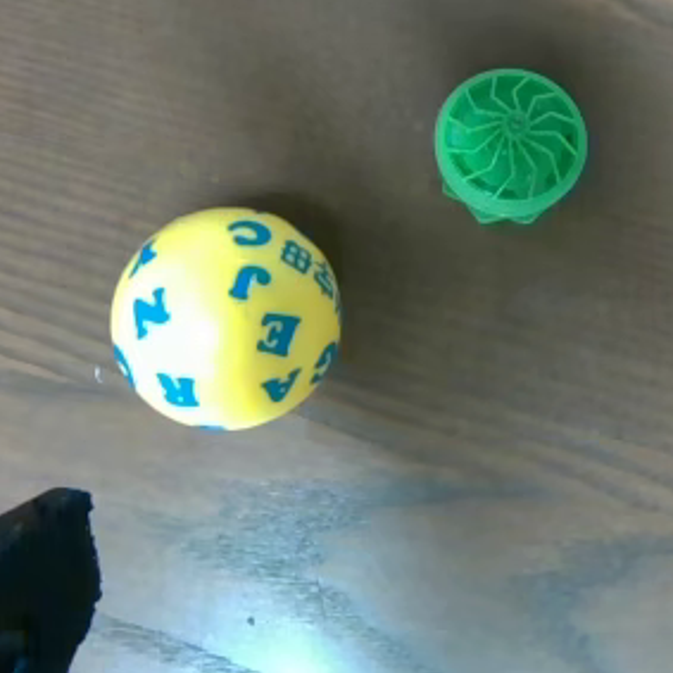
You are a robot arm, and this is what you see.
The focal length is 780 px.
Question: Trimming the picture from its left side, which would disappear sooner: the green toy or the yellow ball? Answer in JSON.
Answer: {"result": "the yellow ball"}

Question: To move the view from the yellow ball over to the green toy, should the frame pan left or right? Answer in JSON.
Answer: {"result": "right"}

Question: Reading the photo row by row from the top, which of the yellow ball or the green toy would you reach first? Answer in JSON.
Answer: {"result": "the green toy"}

